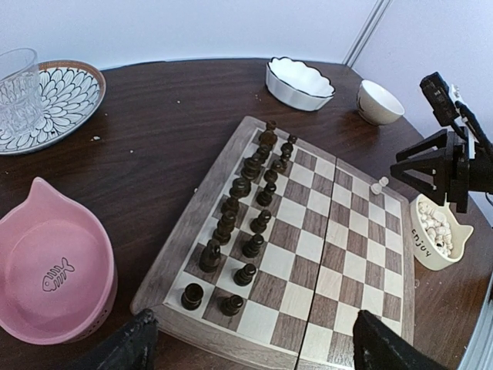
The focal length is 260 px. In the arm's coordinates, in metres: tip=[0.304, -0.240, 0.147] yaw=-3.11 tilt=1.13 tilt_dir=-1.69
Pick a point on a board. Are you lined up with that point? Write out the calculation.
Board: pixel (334, 260)
Where the gripper would land, going straight down: (214, 347)
Offset right in the image: about 0.119 m
Offset up in the image: about 0.090 m
Image right, in the arm's axes = (cos(yaw), sin(yaw)) = (cos(-3.11), sin(-3.11)) = (-1.000, -0.032)
Image up, in the arm's axes = (-sin(yaw), cos(yaw)) = (0.032, -1.000)
Move = offset right * image right + offset up * image up = 0.119 * (-1.000, -0.032) + 0.090 * (0.032, -1.000) = (-0.116, -0.094) m
Target = tip + move = (0.304, -0.240) + (-0.116, -0.094) = (0.188, -0.334) m
Distance to move = sqrt((-0.116)^2 + (-0.094)^2) = 0.149 m
Lined up (within 0.02 m)? 0.149 >= 0.02, so no
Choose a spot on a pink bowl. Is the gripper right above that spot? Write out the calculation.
Pink bowl: pixel (57, 262)
Where the gripper would land, going straight down: (214, 347)
Offset right in the image: about -0.150 m
Offset up in the image: about 0.047 m
Image right, in the arm's axes = (cos(yaw), sin(yaw)) = (cos(-3.11), sin(-3.11)) = (-1.000, -0.032)
Image up, in the arm's axes = (-sin(yaw), cos(yaw)) = (0.032, -1.000)
Move = offset right * image right + offset up * image up = -0.150 * (-1.000, -0.032) + 0.047 * (0.032, -1.000) = (0.152, -0.042) m
Target = tip + move = (0.304, -0.240) + (0.152, -0.042) = (0.456, -0.282) m
Distance to move = sqrt(0.152^2 + (-0.042)^2) = 0.158 m
Lined up (within 0.02 m)? 0.158 >= 0.02, so no
